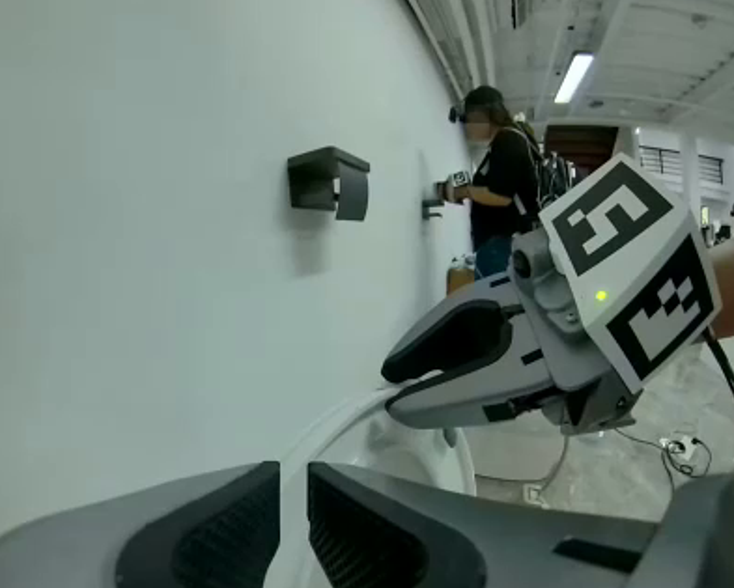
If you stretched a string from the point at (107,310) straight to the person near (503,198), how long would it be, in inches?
54.6
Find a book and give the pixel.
not visible
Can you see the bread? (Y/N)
N
